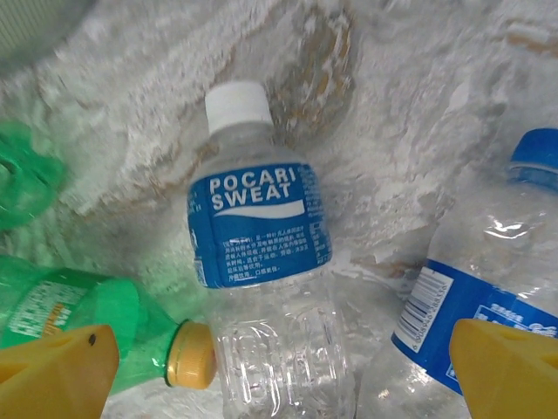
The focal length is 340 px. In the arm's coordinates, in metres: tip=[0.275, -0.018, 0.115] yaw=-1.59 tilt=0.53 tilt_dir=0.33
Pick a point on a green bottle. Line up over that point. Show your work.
Green bottle: at (45, 301)
Spot straight below the gripper: (305, 302)
Gap right in the picture ≈ -0.126 m
Gap up in the picture ≈ -0.003 m
Picture right, in the arm's axes = (cos(yaw), sin(yaw)) = (cos(-1.59), sin(-1.59)) = (-0.019, -1.000)
Picture up, in the arm's axes = (-sin(yaw), cos(yaw)) = (1.000, -0.019)
Move = gap right × picture right + gap up × picture up = -0.126 × (-0.019, -1.000) + (-0.003) × (1.000, -0.019) = (-0.001, 0.126) m
Goal = tip + move = (0.275, -0.018) + (-0.001, 0.126) = (0.274, 0.108) m
Distance to move = √((-0.001)² + 0.126²) = 0.126 m
Already lined up (within 0.02 m)? 0.126 ≥ 0.02, so no
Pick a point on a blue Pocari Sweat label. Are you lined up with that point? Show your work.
Blue Pocari Sweat label: at (256, 218)
Spot straight below the gripper: (305, 302)
Gap right in the picture ≈ -0.018 m
Gap up in the picture ≈ 0.035 m
Picture right, in the arm's axes = (cos(yaw), sin(yaw)) = (cos(-1.59), sin(-1.59)) = (-0.019, -1.000)
Picture up, in the arm's axes = (-sin(yaw), cos(yaw)) = (1.000, -0.019)
Move = gap right × picture right + gap up × picture up = -0.018 × (-0.019, -1.000) + 0.035 × (1.000, -0.019) = (0.035, 0.017) m
Goal = tip + move = (0.275, -0.018) + (0.035, 0.017) = (0.310, -0.001) m
Distance to move = √(0.035² + 0.017²) = 0.039 m
Lined up (within 0.02 m)? 0.039 ≥ 0.02, so no
